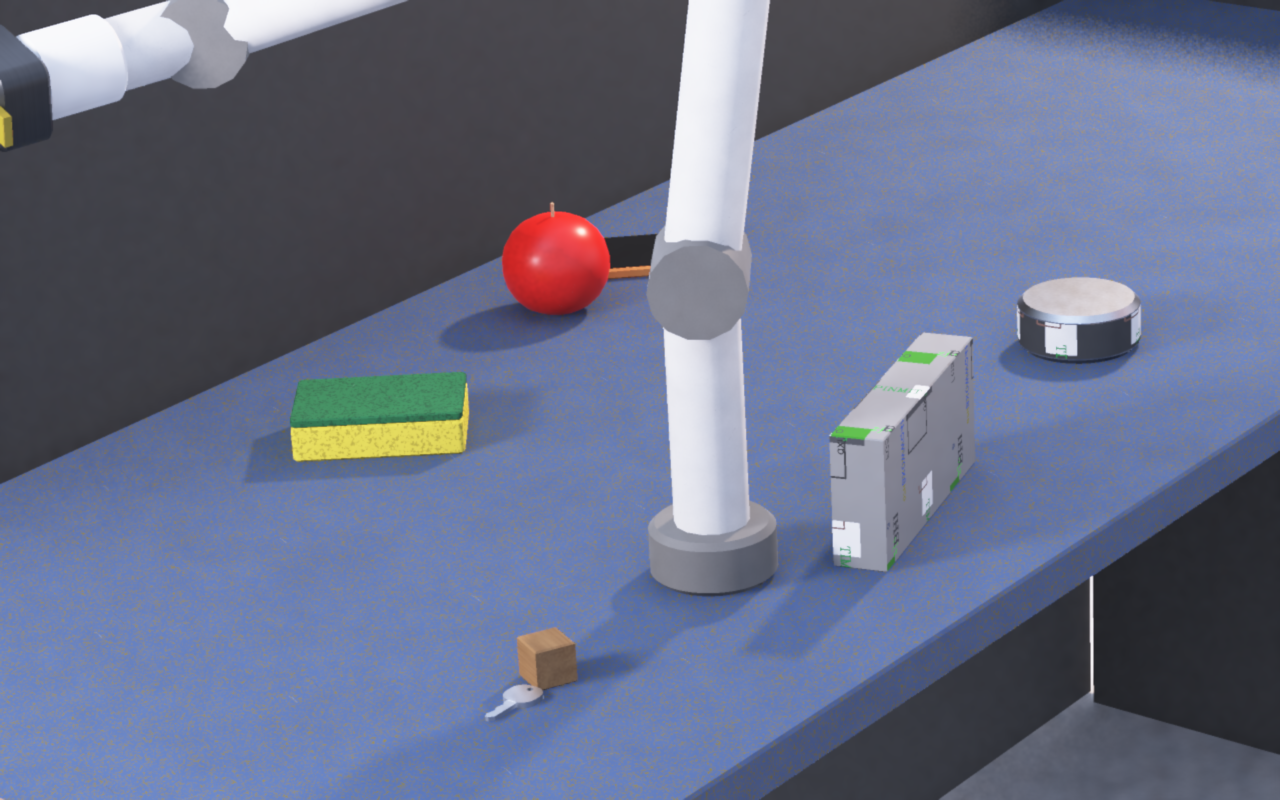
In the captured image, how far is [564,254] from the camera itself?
8.612 feet

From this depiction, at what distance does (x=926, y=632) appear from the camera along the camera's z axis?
2143mm

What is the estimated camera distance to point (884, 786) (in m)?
3.43

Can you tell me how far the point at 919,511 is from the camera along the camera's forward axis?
2271 millimetres

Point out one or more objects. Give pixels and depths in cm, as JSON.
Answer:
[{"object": "can", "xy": [1079, 320], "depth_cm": 250.9}, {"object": "box", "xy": [902, 451], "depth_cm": 222.7}]

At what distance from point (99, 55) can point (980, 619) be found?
2.065 feet

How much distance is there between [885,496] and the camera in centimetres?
220.5

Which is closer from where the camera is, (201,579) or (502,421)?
(201,579)

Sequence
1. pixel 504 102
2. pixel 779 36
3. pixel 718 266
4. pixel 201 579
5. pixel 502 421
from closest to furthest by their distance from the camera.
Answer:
pixel 718 266
pixel 201 579
pixel 502 421
pixel 504 102
pixel 779 36

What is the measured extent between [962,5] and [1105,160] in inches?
15.55

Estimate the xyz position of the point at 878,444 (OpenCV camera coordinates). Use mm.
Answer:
(143, 27, 2192)

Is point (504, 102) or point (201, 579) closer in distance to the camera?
point (201, 579)

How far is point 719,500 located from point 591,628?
4.31 inches

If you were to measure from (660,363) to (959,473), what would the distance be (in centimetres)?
30.2

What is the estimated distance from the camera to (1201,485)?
2359 mm

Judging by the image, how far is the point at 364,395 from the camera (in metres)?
2.46

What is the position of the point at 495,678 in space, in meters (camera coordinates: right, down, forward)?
(-0.083, 0.161, 2.116)

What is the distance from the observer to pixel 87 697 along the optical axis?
212.1 centimetres
